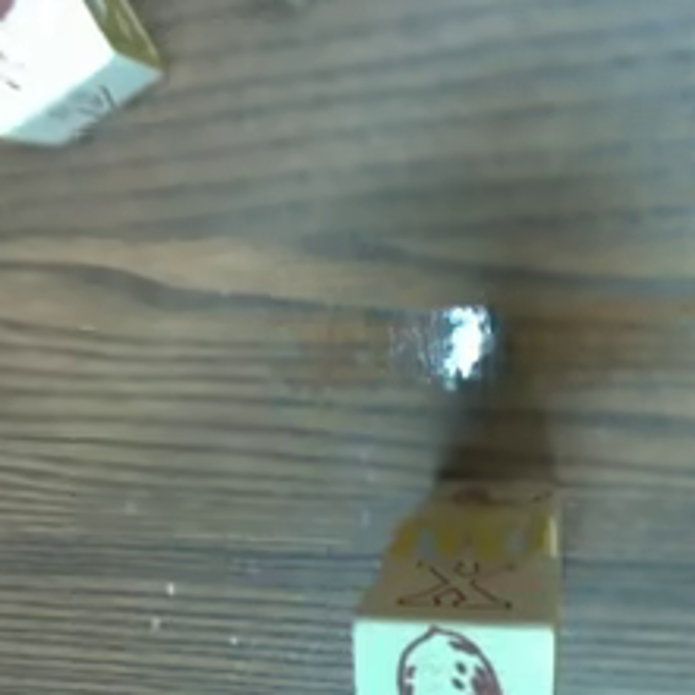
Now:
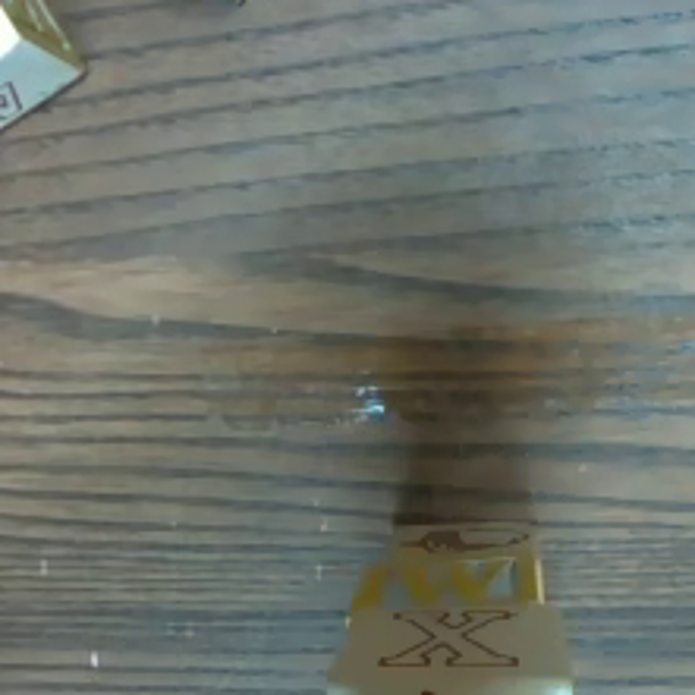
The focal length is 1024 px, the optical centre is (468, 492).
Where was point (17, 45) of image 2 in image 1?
[110, 59]
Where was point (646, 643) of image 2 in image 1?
[656, 593]
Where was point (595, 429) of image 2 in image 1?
[615, 400]
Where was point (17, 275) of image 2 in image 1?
[108, 251]
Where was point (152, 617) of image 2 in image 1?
[221, 554]
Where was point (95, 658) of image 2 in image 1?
[172, 588]
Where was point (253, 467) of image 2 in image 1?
[310, 425]
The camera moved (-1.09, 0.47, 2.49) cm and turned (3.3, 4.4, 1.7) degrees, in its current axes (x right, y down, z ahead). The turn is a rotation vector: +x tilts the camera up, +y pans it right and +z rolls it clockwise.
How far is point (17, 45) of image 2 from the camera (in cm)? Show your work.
Same point in image 1: (110, 59)
Lens distortion: small
With the camera's turn undone = (110, 59) rotated by (-3.3, -4.4, -1.7) degrees = (16, 127)
Shift in y = 127 - 45 = 82 px
Pixels from centre = 127 - 492 = -365 px
Depth = (focal length × move down - pixels from centre × move ahead) / shift = (1024 × 0.47 - (-365) × 2.49) / 82 = (481.28 - (-908.85)) / 82 = 1390.13 / 82 = 17.0 cm
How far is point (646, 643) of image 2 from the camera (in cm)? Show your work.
Same point in image 1: (656, 593)
Lens distortion: small
With the camera's turn undone = (656, 593) rotated by (-3.3, -4.4, -1.7) degrees = (580, 647)
Shift in x = 580 - 646 = -66 px
Pixels from centre = 580 - 468 = 112 px
Depth = (focal length × move right - pixels from centre × move ahead) / shift = (1024 × (-1.09) - 112 × 2.49) / (-66) = (-1116.16 - 278.88) / (-66) = -1395.04 / (-66) = 21.1 cm
